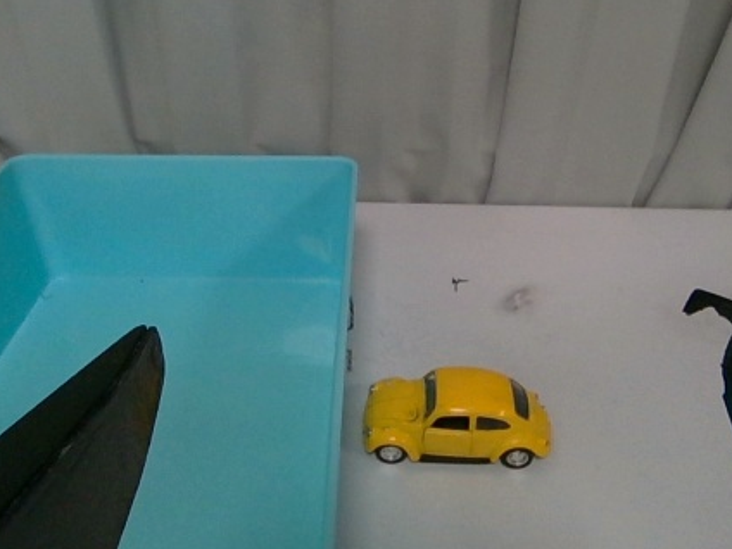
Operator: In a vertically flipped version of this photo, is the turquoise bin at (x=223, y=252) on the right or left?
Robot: Left
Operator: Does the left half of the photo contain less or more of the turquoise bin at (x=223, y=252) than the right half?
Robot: More
